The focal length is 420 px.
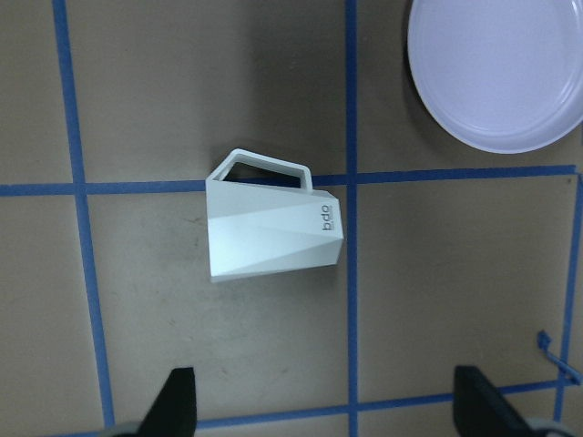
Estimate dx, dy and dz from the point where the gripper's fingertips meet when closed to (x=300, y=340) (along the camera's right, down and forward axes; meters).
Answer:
(-0.007, 0.064, 0.257)

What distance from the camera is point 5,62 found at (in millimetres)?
335

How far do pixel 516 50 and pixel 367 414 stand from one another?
15.26 inches

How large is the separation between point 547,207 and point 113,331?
44.1 cm

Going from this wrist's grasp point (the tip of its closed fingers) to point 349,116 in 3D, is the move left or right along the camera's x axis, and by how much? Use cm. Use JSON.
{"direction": "right", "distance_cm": 3.7}

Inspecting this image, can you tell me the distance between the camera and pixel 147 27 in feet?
1.13

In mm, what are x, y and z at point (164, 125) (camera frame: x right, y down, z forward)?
(-112, -80, 361)

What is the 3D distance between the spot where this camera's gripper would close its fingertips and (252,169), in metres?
0.25

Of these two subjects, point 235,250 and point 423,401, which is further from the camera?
point 423,401

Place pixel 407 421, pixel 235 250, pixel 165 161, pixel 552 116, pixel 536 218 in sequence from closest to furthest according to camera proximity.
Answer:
pixel 235 250 < pixel 165 161 < pixel 552 116 < pixel 536 218 < pixel 407 421

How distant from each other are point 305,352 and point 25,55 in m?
0.36

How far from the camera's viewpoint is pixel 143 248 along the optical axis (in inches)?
14.94

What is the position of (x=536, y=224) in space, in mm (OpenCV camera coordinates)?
(245, 7, 428)

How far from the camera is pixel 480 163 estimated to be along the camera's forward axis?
16.00 inches

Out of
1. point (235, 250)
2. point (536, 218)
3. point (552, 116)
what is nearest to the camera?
point (235, 250)

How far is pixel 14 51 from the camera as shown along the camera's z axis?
1.098ft

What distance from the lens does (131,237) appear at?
0.38 m

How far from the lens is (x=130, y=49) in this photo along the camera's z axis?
346 millimetres

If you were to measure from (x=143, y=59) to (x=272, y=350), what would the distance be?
28.9 centimetres

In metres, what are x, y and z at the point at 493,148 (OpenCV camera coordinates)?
(0.179, -0.063, 0.382)

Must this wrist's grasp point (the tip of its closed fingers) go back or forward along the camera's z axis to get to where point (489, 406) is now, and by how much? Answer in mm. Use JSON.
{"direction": "back", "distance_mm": 42}

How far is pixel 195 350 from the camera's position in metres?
0.41

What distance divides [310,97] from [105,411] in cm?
35.5

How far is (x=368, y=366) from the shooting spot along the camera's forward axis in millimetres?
434

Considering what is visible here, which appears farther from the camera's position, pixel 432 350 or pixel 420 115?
pixel 432 350

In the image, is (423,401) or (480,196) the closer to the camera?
(480,196)

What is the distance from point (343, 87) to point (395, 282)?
7.64 inches
